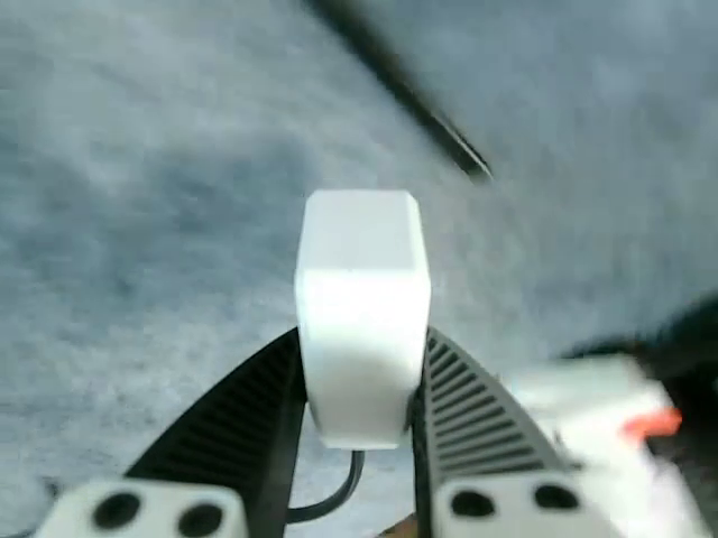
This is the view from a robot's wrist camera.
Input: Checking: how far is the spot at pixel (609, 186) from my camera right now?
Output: 18.0 cm, roughly.
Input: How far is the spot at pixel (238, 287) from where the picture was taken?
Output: Maybe 15.6 cm.
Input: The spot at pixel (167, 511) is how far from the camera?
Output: Depth: 7.2 cm.
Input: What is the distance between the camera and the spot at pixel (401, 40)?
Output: Depth: 12.7 cm.
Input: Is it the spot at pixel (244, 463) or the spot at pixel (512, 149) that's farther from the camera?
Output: It would be the spot at pixel (512, 149).
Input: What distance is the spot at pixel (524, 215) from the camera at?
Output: The depth is 17.4 cm.
